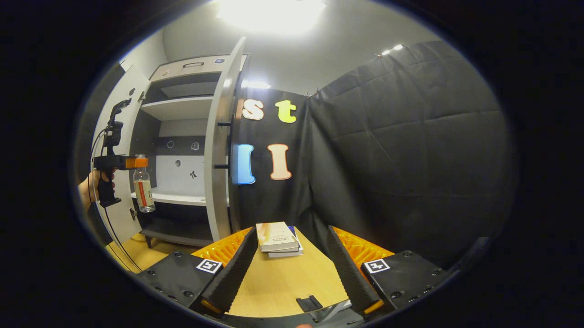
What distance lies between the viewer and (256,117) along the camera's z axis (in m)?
1.073

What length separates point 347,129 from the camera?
2.928 ft

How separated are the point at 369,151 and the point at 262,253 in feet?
2.905

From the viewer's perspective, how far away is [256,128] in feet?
3.489

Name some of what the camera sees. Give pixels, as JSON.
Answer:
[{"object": "wooden table", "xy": [278, 282]}]

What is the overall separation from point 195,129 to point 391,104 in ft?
3.659

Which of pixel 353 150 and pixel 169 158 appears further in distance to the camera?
pixel 353 150

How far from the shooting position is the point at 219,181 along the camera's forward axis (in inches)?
12.92

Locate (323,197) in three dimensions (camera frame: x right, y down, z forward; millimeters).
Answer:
(238, 250, 1045)

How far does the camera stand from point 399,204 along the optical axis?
22.44 inches

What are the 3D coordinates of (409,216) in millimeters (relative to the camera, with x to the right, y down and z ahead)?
(587, 278, 507)

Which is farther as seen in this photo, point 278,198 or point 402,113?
point 278,198

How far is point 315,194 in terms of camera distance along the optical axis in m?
1.121

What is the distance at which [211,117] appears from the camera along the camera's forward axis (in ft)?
0.782

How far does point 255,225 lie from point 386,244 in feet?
2.984

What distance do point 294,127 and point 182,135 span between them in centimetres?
90.6

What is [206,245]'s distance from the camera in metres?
0.454

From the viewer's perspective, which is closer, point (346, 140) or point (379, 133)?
point (379, 133)
